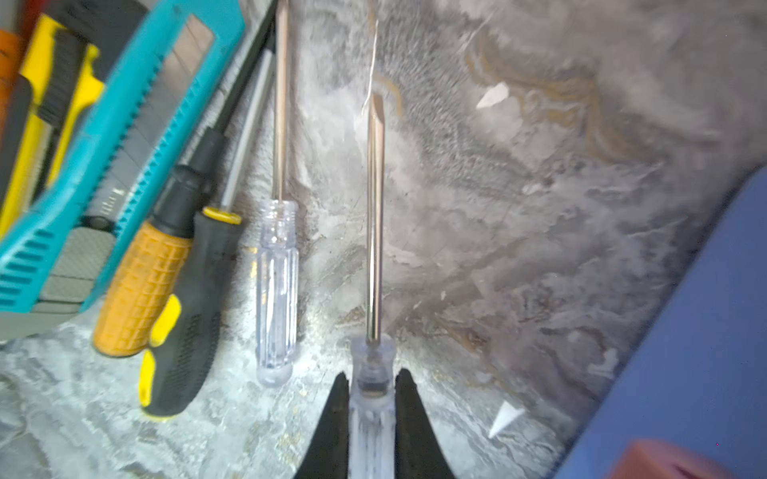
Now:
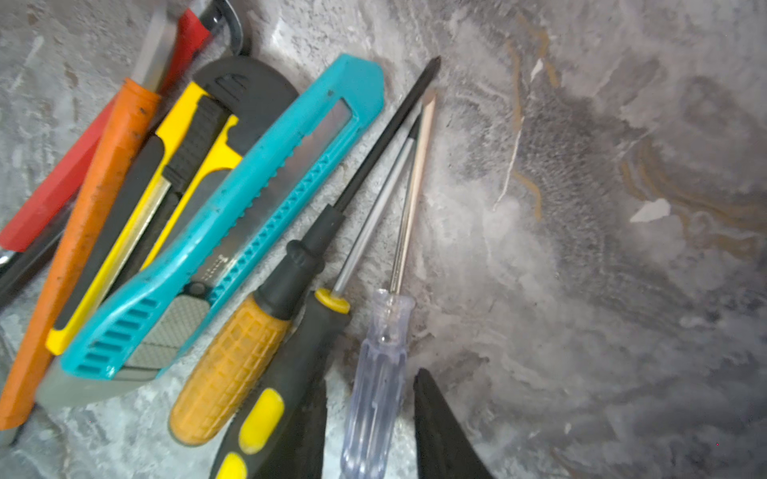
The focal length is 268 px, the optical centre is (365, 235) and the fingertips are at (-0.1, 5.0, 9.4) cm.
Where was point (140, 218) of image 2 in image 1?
[28, 164]
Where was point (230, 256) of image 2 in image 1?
[125, 188]
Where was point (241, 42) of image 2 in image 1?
out of view
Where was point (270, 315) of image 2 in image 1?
[167, 234]
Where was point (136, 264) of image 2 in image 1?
[30, 204]
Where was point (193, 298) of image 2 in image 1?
[93, 230]
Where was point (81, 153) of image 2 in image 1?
out of view
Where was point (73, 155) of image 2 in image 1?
out of view
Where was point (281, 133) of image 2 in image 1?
[135, 53]
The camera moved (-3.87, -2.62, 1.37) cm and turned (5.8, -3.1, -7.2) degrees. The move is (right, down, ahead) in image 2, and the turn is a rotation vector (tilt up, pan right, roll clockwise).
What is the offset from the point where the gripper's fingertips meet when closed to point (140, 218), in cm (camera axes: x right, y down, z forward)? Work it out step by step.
In image 1: (28, 164)
Lens distortion: small
Corrected for the turn = (28, 164) rotated by (-5.8, 3.1, 7.2) degrees = (80, 159)
Shift in x = 80 − 140 = -60 px
Pixels from centre = 80 − 365 = -285 px
Depth = (focal length × move right − pixels from centre × move ahead) / shift = (268 × (-3.87) − (-285) × 1.37) / (-60) = (-1037.16 − (-390.45)) / (-60) = -646.71 / (-60) = 10.8 cm
Right of the camera = (x − centre x) × depth / focal length = (140 − 365) × 10.8 / 268 = -9.1 cm
Down from the camera = (y − centre y) × depth / focal length = (218 − 235) × 10.8 / 268 = -0.7 cm
From the fingertips = (right, down, depth) − fingertips = (-9.1, -0.7, 10.8) − (-0.1, 5.0, 9.4) = (-9.0, -5.7, 1.4) cm
Between the fingers? no
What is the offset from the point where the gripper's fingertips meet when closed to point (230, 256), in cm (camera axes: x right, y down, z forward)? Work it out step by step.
In image 1: (125, 188)
Lens distortion: small
Corrected for the turn = (125, 188) rotated by (-5.8, 3.1, 7.2) degrees = (159, 190)
Shift in x = 159 − 230 = -71 px
Pixels from centre = 159 − 365 = -206 px
Depth = (focal length × move right − pixels from centre × move ahead) / shift = (268 × (-3.87) − (-206) × 1.37) / (-71) = (-1037.16 − (-282.22)) / (-71) = -754.94 / (-71) = 10.6 cm
Right of the camera = (x − centre x) × depth / focal length = (230 − 365) × 10.6 / 268 = -5.3 cm
Down from the camera = (y − centre y) × depth / focal length = (256 − 235) × 10.6 / 268 = 0.8 cm
From the fingertips = (right, down, depth) − fingertips = (-5.3, 0.8, 10.6) − (-0.1, 5.0, 9.4) = (-5.2, -4.2, 1.2) cm
Between the fingers? no
